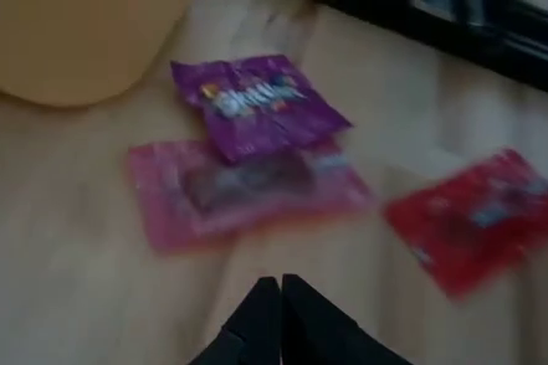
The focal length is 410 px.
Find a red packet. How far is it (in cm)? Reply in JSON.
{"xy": [471, 222], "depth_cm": 20.8}
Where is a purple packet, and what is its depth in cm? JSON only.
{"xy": [270, 117], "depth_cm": 21.0}
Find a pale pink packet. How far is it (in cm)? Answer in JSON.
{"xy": [206, 198], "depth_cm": 18.2}
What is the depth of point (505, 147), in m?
0.249
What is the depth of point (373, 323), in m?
0.172
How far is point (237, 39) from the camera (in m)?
0.249
